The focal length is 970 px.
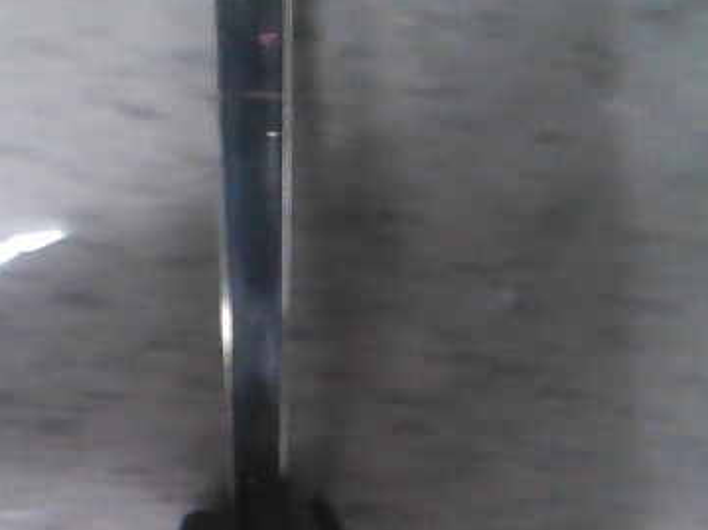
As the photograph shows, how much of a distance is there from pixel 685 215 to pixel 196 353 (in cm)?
6.0

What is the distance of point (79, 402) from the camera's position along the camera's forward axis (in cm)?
11.4

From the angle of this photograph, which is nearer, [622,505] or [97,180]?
[97,180]

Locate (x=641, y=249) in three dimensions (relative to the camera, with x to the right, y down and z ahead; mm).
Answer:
(34, -2, 120)

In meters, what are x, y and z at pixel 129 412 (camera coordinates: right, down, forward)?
(-0.027, 0.018, 0.115)

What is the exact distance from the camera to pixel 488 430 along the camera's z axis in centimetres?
12.3

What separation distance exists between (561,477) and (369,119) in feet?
0.173

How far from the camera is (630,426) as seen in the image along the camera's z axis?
126mm

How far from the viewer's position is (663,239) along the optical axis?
0.394 ft

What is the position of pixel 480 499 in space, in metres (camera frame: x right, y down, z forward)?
(0.016, 0.030, 0.126)

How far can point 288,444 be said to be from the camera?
0.390 feet

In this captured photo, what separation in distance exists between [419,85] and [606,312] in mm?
36

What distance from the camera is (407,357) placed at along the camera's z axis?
119 millimetres

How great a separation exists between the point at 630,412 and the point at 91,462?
0.067 meters

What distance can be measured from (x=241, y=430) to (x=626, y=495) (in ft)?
0.167

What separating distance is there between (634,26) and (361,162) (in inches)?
1.29

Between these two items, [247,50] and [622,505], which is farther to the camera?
[622,505]

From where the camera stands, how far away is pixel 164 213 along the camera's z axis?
0.109m

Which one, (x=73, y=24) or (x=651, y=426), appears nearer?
(x=73, y=24)

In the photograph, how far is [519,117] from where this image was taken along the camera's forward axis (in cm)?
11.3

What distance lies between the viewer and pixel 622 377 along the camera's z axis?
0.408 feet
